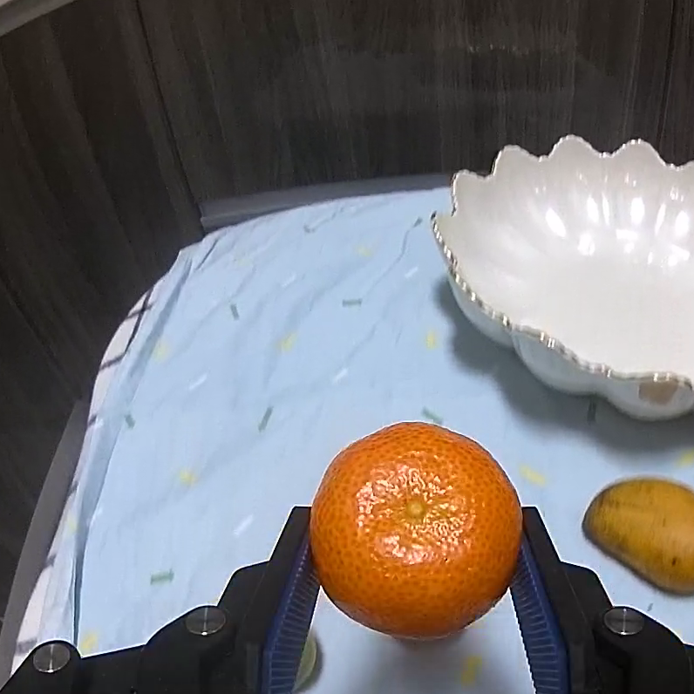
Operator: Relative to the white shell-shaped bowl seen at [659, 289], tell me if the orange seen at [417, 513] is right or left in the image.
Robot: Left
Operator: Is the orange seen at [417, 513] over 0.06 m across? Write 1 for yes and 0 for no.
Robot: 0
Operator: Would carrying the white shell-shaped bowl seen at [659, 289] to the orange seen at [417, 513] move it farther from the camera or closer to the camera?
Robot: Closer
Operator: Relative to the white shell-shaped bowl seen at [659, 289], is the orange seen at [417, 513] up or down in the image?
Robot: Down
